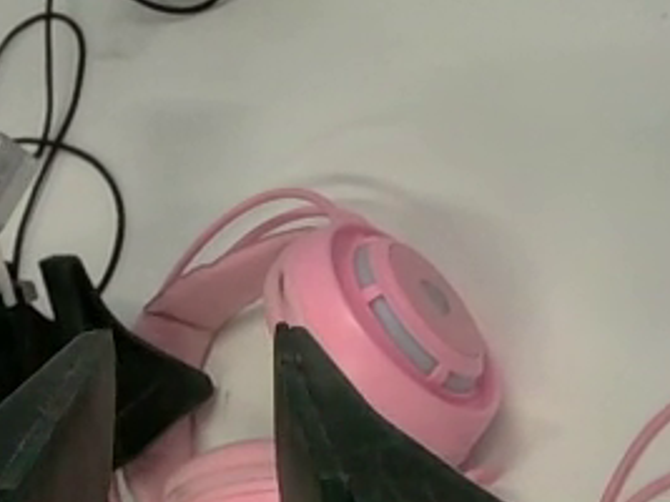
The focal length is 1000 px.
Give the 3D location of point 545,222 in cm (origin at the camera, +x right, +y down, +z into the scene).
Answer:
(8.9, -1.3, 43.8)

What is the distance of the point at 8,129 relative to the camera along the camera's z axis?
70.7 centimetres

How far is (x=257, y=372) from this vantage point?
19.86 inches

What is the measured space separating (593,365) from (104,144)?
36.0 cm

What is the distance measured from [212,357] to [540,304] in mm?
183

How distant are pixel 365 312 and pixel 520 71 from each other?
171 mm

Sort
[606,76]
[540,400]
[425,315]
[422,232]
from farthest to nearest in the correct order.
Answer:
1. [422,232]
2. [606,76]
3. [540,400]
4. [425,315]

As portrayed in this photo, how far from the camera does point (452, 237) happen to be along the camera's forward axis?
0.462m

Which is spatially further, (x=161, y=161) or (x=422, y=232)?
(x=161, y=161)

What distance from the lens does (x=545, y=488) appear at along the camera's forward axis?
0.402m

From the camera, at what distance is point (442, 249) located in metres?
0.464

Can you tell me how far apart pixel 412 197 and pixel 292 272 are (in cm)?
12.4

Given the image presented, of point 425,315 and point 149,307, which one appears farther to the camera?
point 149,307

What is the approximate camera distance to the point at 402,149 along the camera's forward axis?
495 mm

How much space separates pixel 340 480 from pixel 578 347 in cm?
33.9

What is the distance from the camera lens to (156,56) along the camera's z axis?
632 millimetres

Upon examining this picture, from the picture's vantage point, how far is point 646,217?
41.3cm

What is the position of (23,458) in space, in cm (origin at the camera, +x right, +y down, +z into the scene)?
(-2.9, 1.9, 9.1)

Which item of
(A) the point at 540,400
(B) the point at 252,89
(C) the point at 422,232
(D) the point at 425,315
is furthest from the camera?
(B) the point at 252,89

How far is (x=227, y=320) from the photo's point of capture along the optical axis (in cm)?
51.9

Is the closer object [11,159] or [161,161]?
[11,159]

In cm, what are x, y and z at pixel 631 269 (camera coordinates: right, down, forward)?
(11.7, 0.7, 41.0)

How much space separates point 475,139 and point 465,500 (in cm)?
39.8
